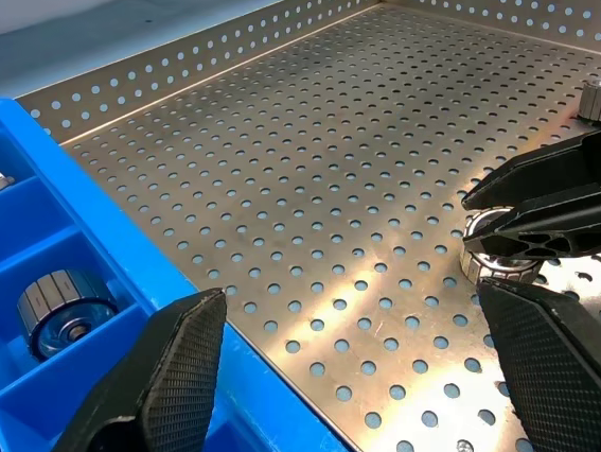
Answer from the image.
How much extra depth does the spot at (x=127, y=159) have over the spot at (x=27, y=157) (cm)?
about 8.2 cm
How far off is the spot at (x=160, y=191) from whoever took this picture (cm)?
about 25.8 cm
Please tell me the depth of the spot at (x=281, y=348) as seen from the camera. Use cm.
about 17.5 cm
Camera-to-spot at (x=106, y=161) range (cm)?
about 28.6 cm
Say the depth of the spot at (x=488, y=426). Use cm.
about 14.6 cm
